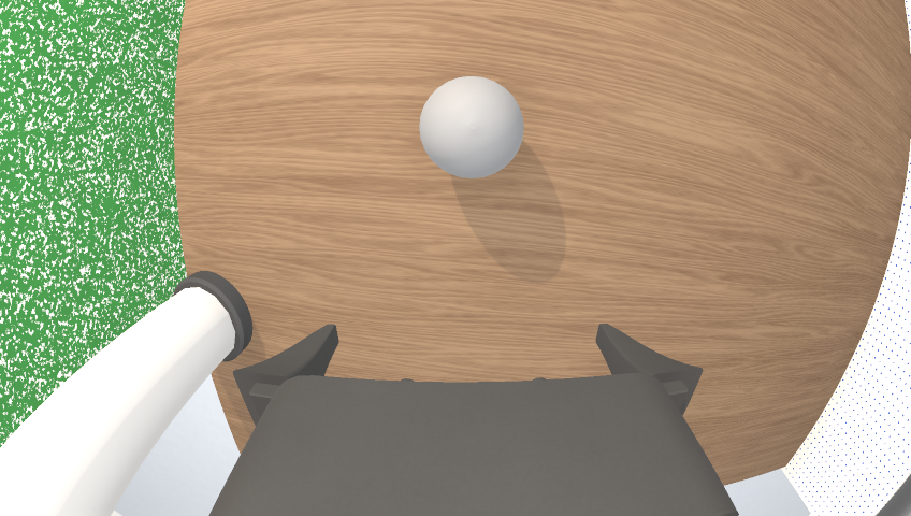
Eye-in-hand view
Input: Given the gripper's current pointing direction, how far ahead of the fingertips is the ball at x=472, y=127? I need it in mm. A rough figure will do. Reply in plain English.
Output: Projected onto the approach axis, the distance from the fingertips to the ball at x=472, y=127 comes to 70 mm.
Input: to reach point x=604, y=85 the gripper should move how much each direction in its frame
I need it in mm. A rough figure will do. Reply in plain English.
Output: Relative to the gripper's fingertips, point x=604, y=85 is positioned 99 mm to the right, 113 mm up and 132 mm forward.
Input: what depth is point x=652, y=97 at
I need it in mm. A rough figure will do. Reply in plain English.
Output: From where the picture was taken, point x=652, y=97 is about 224 mm away.
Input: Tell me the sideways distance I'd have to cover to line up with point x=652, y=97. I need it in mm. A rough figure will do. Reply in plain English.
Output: The TCP must translate sideways to align with point x=652, y=97, by 139 mm to the right.
